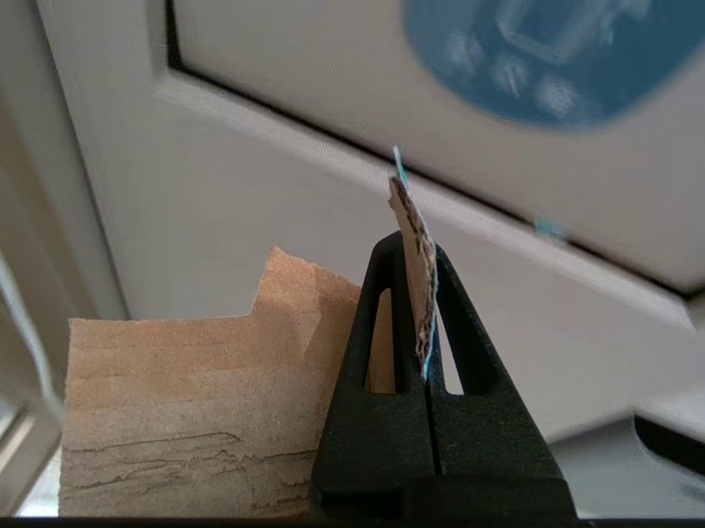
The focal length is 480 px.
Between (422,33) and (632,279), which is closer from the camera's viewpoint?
(422,33)

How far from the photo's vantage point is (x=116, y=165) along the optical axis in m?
0.248

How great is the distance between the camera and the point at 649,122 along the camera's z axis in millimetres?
176

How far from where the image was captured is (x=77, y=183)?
271 mm

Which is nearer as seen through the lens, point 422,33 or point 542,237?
point 422,33

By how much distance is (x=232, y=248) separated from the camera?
290 mm

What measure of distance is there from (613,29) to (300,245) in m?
0.177

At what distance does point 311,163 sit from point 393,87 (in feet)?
0.171

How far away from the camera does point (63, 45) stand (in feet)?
0.630

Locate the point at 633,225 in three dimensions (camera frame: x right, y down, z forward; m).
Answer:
(0.132, -0.018, 0.221)

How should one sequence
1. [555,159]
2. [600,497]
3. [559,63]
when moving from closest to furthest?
[559,63], [555,159], [600,497]

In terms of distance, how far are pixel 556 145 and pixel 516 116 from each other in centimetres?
2.2

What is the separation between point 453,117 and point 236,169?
0.105 metres

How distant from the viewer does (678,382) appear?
293 mm

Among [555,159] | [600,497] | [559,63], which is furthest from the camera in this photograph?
[600,497]

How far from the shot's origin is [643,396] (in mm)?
317

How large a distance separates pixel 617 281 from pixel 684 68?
0.115 metres

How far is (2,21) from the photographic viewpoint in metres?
0.189

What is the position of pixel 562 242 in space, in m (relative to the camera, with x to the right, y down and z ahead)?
(0.106, -0.011, 0.240)

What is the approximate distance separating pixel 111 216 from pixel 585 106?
25.7 centimetres

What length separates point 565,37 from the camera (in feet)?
0.514

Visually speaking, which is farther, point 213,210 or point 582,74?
point 213,210

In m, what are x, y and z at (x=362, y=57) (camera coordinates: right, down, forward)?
(0.004, -0.079, 0.183)
